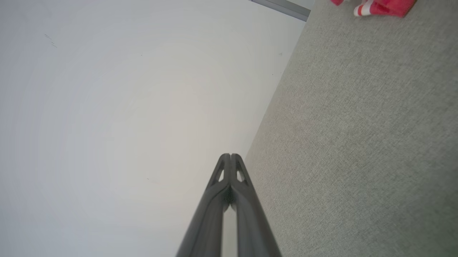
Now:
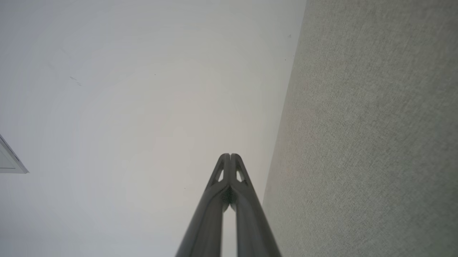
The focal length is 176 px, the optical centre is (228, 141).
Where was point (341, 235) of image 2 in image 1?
[296, 241]
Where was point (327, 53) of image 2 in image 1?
[314, 79]
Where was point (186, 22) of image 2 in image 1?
[185, 12]
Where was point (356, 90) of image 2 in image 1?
[332, 117]
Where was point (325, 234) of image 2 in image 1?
[282, 239]
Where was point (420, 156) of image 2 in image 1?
[373, 181]
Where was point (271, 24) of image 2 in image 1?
[266, 37]
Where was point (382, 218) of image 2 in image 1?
[334, 230]
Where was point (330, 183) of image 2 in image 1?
[294, 194]
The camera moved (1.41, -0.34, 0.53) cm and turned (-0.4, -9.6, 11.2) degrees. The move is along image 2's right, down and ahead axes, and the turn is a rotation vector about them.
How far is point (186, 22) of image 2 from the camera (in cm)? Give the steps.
Match in image 1: (185, 12)
Lens distortion: small
With the camera's turn undone = (185, 12) rotated by (0.4, 9.6, -11.2) degrees = (192, 23)
Parallax in x = 192 - 186 = 6 px, too small to triangulate
Estimated depth: about 49.9 cm
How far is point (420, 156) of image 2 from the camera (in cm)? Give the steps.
Match in image 1: (373, 181)
Lens distortion: too large to triangulate
Estimated depth: about 10.8 cm
